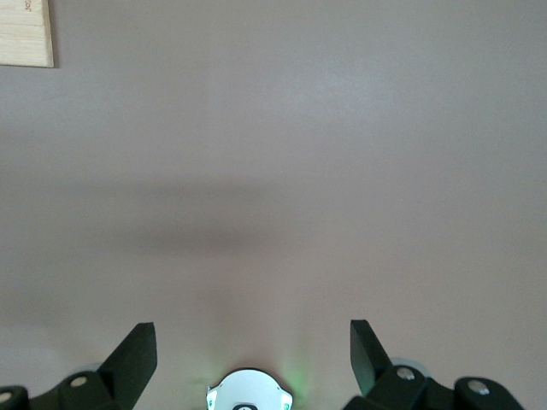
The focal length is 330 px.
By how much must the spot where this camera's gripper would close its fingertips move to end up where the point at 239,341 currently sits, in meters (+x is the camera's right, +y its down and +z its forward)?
(-0.066, 0.230, 0.543)

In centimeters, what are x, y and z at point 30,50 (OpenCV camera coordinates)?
(-42.2, -26.8, 56.4)

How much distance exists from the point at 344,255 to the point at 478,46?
17.35 inches

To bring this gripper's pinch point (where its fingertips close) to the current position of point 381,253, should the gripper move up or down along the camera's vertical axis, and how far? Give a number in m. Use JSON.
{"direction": "down", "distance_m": 0.033}

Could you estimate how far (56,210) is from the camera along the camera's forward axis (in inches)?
25.56

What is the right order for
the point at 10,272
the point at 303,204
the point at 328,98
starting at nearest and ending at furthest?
the point at 328,98
the point at 303,204
the point at 10,272

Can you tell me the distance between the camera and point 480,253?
2.131 ft

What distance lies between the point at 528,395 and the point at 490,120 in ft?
1.987

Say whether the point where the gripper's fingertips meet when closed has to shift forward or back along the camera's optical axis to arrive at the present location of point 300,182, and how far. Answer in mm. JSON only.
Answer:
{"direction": "forward", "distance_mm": 462}

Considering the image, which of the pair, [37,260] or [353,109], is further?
[37,260]

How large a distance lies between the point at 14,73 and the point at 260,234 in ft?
1.747

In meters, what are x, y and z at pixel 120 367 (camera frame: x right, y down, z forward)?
(-0.054, 0.057, 0.115)

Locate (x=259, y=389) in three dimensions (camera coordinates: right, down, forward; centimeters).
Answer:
(-3.4, 38.3, 68.5)

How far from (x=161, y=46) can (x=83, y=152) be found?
24.6 cm

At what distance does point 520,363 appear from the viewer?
703mm

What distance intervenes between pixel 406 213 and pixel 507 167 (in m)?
0.201

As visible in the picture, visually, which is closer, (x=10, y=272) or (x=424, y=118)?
(x=424, y=118)

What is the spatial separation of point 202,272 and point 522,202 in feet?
2.090

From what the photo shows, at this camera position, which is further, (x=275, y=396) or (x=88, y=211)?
(x=275, y=396)

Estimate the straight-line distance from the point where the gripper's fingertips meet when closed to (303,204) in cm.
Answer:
48.1

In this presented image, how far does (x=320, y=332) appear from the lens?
698mm

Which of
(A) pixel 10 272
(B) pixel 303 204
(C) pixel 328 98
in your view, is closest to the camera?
(C) pixel 328 98

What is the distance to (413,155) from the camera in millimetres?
610

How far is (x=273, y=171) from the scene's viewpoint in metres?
0.622

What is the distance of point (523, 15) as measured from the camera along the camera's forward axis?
552 mm

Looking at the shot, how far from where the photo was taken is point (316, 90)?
0.587 meters

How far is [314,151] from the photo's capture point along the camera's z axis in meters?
0.612
